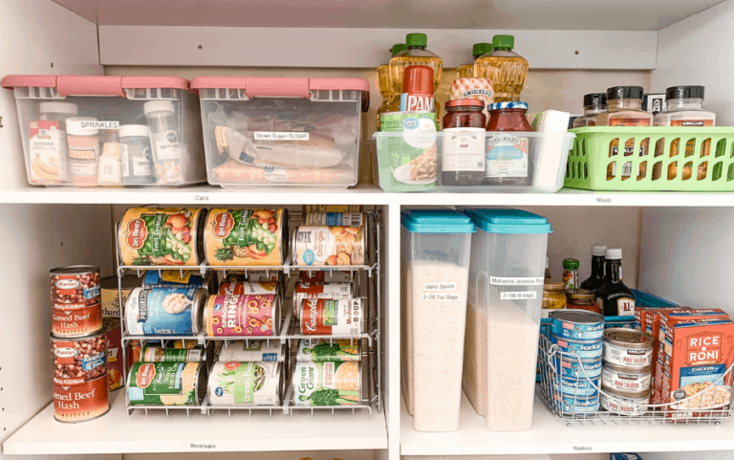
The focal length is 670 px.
6 cm of clearance, enough for the white plastic bin at (433,313)?
Nope
How long is the bottle with black cap at (625,117) please?
11.9 cm
Tell me the distance from the viewpoint to the yellow cooking oil bottle at (386,82).
97.8 cm
open gripper how much for the bottle with black cap at (625,117)?
7.1 cm
Compute the real length of the white plastic bin at (433,313).
26.9 cm
Find the distance between the clear plastic storage bin with pink lid at (281,130) and the camera.
83.8 cm
